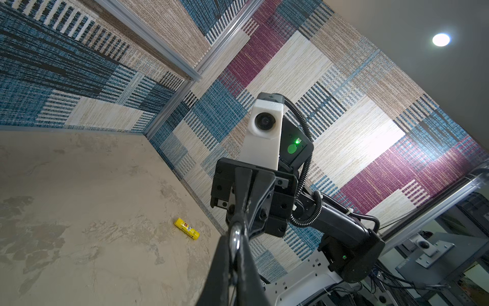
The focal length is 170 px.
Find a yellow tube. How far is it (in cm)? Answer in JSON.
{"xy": [180, 223], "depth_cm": 59.5}
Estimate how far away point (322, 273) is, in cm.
39.5
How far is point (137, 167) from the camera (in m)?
0.654
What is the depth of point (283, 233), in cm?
20.0
